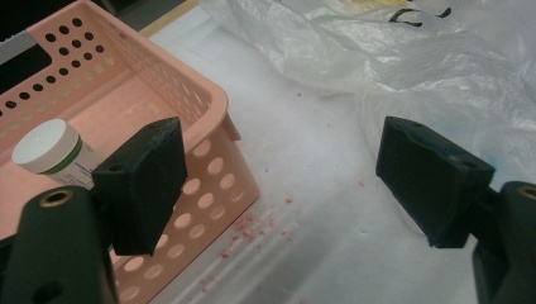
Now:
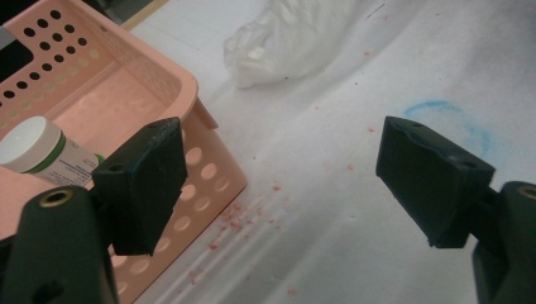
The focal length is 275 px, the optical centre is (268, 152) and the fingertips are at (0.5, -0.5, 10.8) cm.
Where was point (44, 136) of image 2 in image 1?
[64, 138]
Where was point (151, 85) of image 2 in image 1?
[165, 93]
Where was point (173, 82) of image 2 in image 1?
[195, 90]
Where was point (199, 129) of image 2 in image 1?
[223, 141]
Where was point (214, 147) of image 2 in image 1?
[234, 158]
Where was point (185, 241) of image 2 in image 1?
[198, 248]
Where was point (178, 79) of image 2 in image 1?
[201, 86]
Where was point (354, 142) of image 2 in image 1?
[365, 160]
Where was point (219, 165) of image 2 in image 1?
[237, 175]
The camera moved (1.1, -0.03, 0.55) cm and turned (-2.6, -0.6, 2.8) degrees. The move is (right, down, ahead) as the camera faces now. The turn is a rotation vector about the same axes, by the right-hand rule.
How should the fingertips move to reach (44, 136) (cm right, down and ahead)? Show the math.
Match in image 1: (64, 138)
Lens distortion: small
Without the rotation = (64, 138) rotated by (2.6, 0.6, -2.8) degrees = (67, 135)
Parallax in x = 67 − 44 = 23 px
Pixels from centre = 67 − 268 = -201 px
Depth = (focal length × move right − pixels from centre × move ahead) / parallax = (275 × 1.1 − (-201) × 0.55) / 23 = (302.5 − (-110.55)) / 23 = 413.05 / 23 = 18.0 cm
Right of the camera = (x − centre x) × depth / focal length = (44 − 268) × 18.0 / 275 = -14.7 cm
Down from the camera = (y − centre y) × depth / focal length = (136 − 152) × 18.0 / 275 = -1.0 cm
Offset = (right, down, depth) − fingertips = (-14.7, -1.0, 18.0) − (0.5, -0.5, 10.8) = (-15.2, -0.5, 7.2) cm
Between the fingers? no
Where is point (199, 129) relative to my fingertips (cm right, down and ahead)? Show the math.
Match in image 1: (223, 141)
Lens distortion: small
Without the rotation = (223, 141) rotated by (2.6, 0.6, -2.8) degrees = (225, 131)
Parallax in x = 225 − 199 = 26 px
Pixels from centre = 225 − 268 = -43 px
Depth = (focal length × move right − pixels from centre × move ahead) / parallax = (275 × 1.1 − (-43) × 0.55) / 26 = (302.5 − (-23.65)) / 26 = 326.15 / 26 = 12.5 cm
Right of the camera = (x − centre x) × depth / focal length = (199 − 268) × 12.5 / 275 = -3.1 cm
Down from the camera = (y − centre y) × depth / focal length = (129 − 152) × 12.5 / 275 = -1.0 cm
Offset = (right, down, depth) − fingertips = (-3.1, -1.0, 12.5) − (0.5, -0.5, 10.8) = (-3.6, -0.5, 1.7) cm
Between the fingers? no
